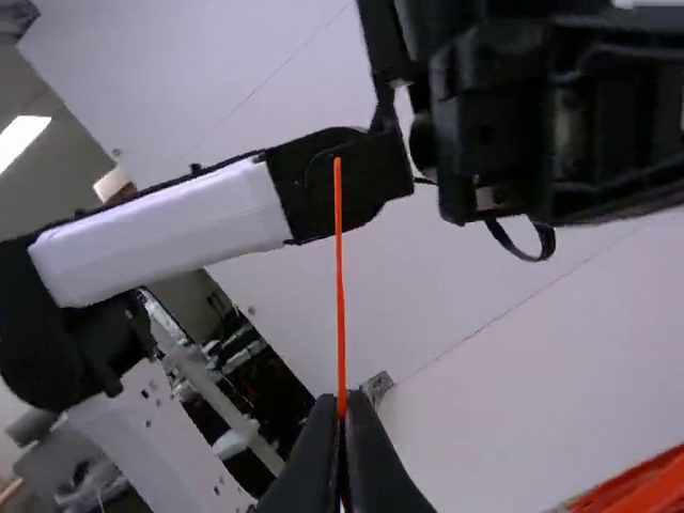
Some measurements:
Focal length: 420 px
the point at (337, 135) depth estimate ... 22.3 cm
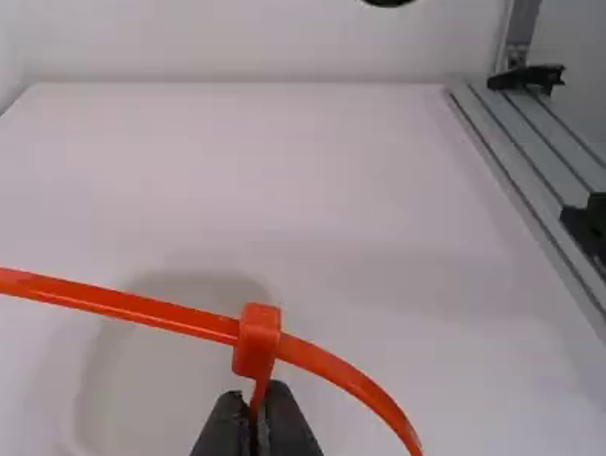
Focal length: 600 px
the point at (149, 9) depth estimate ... 89.7 cm
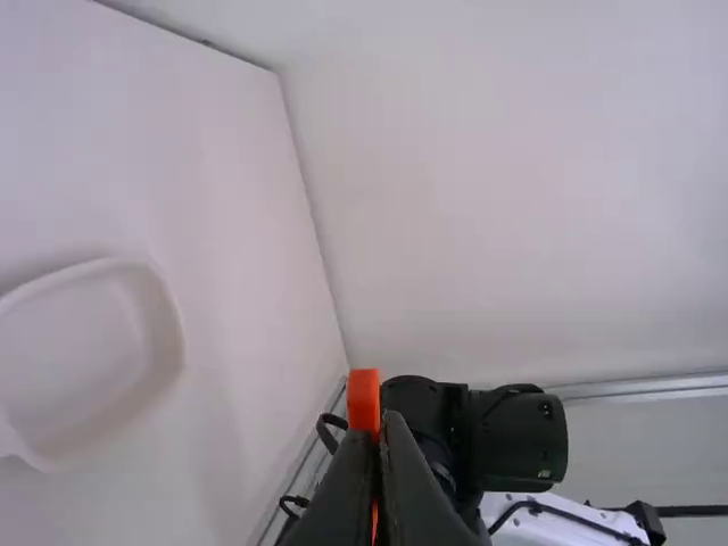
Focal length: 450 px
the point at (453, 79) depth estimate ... 83.3 cm
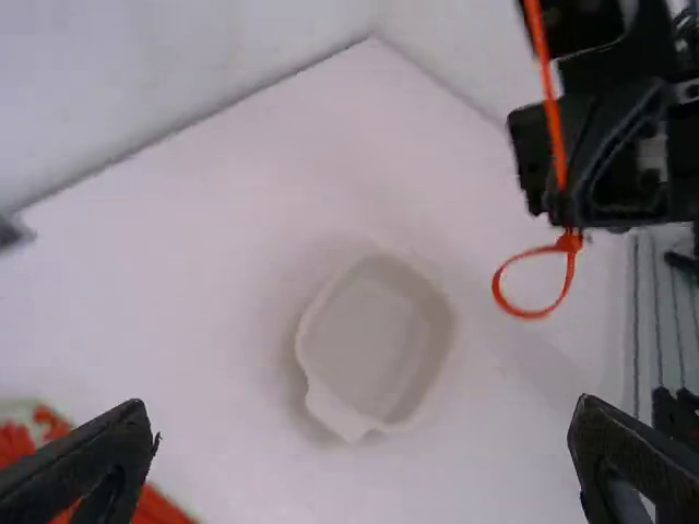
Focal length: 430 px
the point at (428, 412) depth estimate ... 43.4 cm
